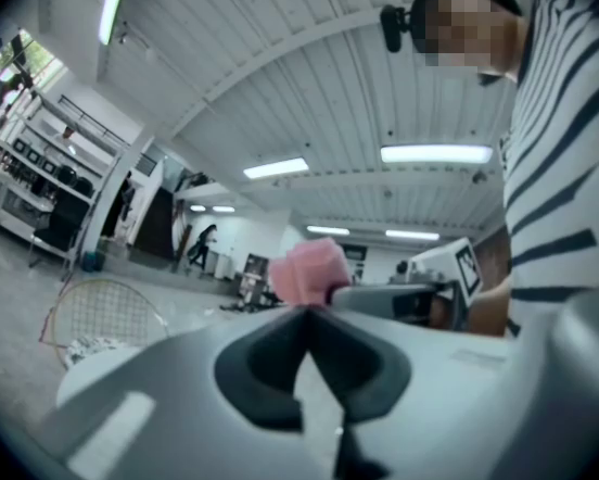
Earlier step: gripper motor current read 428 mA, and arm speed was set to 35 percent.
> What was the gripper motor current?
The gripper motor current was 428 mA.
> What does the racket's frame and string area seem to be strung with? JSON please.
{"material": "thin string"}
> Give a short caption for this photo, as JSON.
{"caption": "Fisheye view of a gripper and a pink object in a large white-ceilinged room"}
> the depth at pixel x=176, y=179 (m)?
5.1 m
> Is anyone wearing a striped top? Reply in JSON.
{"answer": "yes"}
> Measure the straight-line distance from the cloth @ x=309, y=272 to pixel x=165, y=169. (Unit: m)
7.1 m
